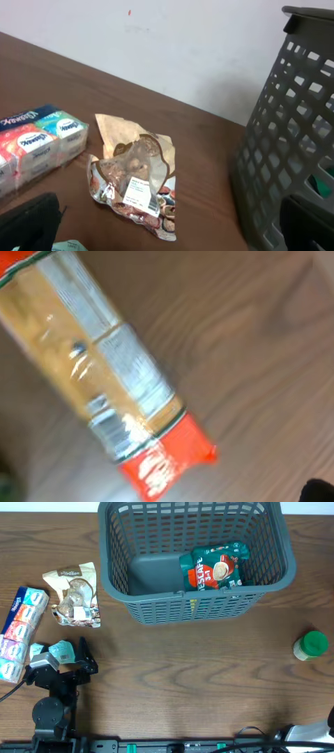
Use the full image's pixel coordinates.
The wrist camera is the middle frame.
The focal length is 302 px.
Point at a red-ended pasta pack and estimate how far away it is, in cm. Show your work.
Pixel: (80, 361)
Edge pixels: (39, 369), (114, 307)
Size in the image = sqrt((114 - 39)^2 + (369 - 307)^2) = 97 px
Physical size: about 8.4 cm
Depth = focal length * physical size / size in the image = 302 * 8.4 / 97 = 26.2 cm
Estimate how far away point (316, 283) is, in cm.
33.7
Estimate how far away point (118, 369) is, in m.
0.26
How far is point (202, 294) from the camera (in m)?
0.31
